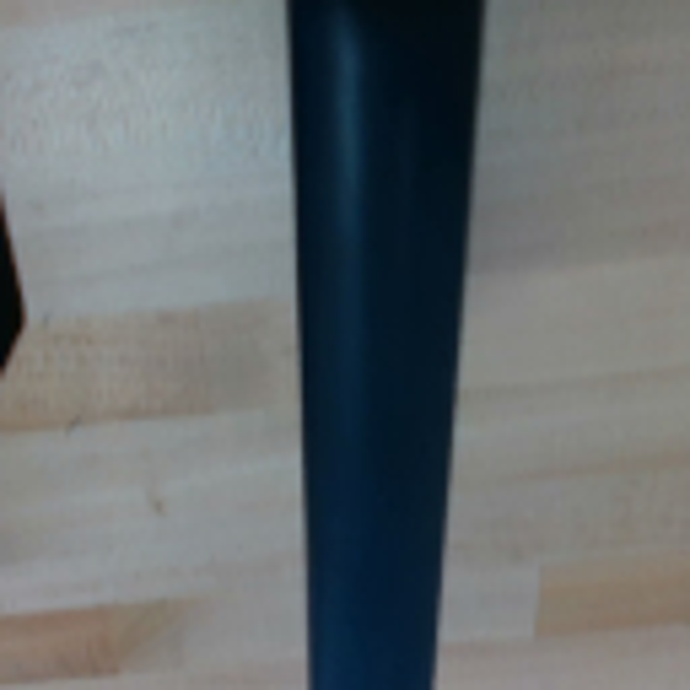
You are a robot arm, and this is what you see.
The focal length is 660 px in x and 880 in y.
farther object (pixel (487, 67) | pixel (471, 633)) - Pixel (471, 633).
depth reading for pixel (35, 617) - 285 millimeters.
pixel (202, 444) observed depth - 249 millimeters.
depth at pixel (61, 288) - 220 millimeters.
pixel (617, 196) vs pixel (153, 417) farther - Pixel (153, 417).
